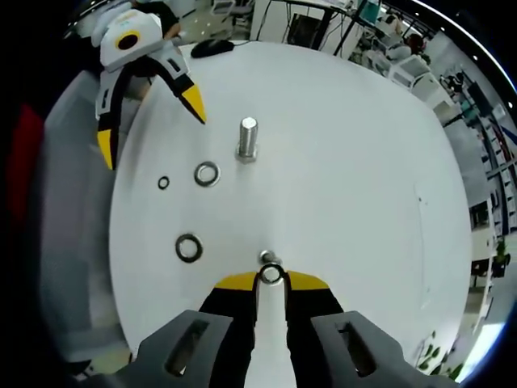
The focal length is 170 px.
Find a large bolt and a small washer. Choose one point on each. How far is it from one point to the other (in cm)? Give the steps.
Large bolt: at (246, 147), depth ~ 19.9 cm
Small washer: at (207, 165), depth ~ 21.7 cm
Offset in the image plane ~ 5.7 cm
Depth offset = 21.7 - 19.9 = 1.8 cm
Distance = sqrt(offset in the image plane**2 + depth offset**2) = sqrt(5.7**2 + 1.8**2) = 6.0 cm
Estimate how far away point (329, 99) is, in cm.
29.1
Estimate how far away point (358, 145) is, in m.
0.27
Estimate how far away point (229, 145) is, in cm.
23.0
